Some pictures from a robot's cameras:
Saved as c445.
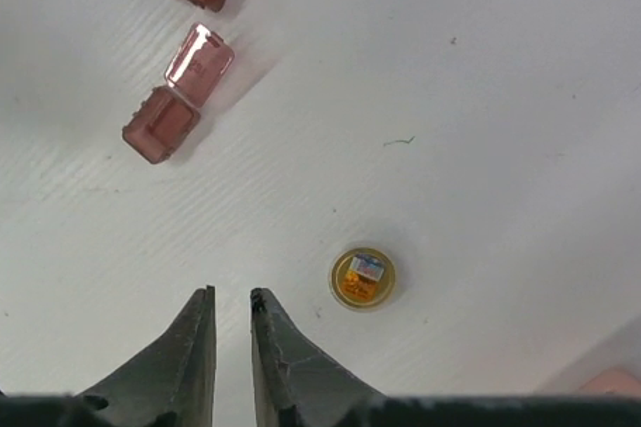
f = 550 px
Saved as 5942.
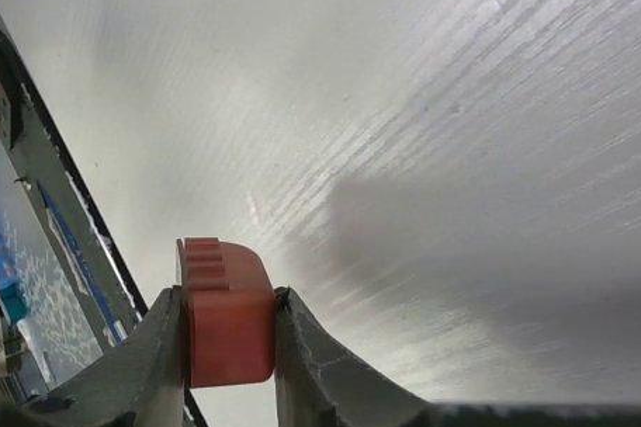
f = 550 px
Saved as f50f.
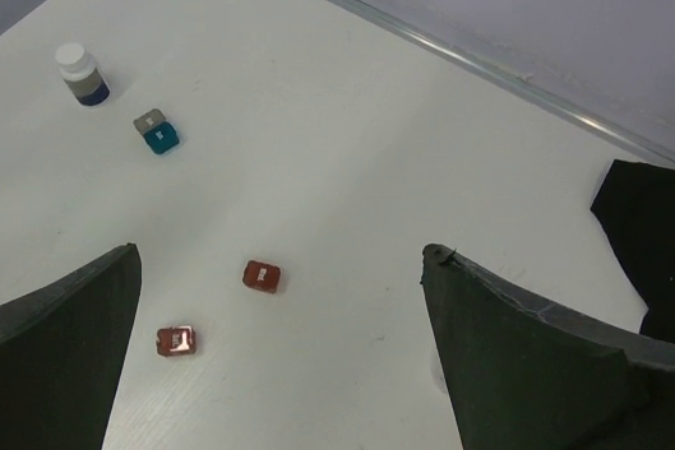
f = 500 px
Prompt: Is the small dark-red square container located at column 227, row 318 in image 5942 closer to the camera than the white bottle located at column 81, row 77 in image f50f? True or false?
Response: True

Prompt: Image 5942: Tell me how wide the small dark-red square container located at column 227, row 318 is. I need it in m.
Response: 0.021

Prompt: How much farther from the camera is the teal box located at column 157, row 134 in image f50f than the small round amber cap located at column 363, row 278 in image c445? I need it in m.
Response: 0.344

